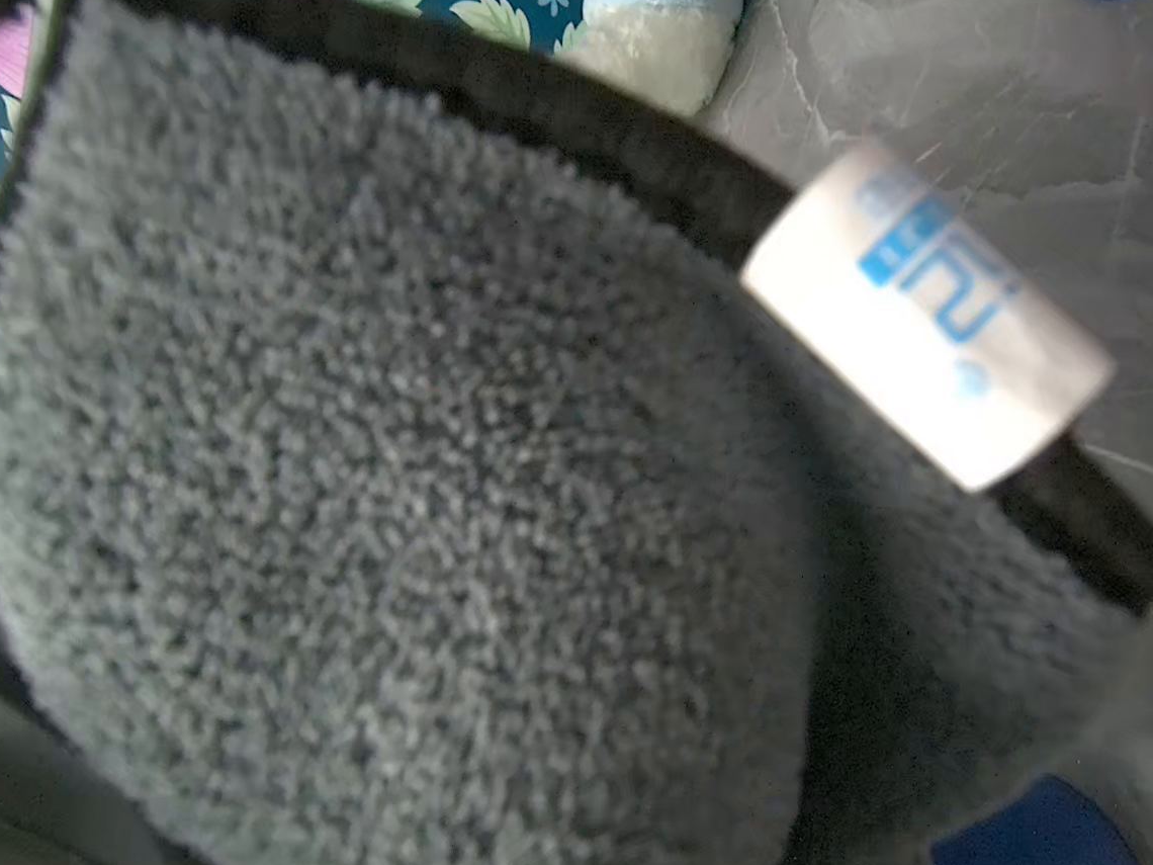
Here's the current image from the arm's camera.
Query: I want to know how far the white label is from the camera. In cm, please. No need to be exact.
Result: 5 cm
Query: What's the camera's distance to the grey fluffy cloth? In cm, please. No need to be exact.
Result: 5 cm
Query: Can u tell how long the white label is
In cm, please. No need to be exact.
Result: 3 cm
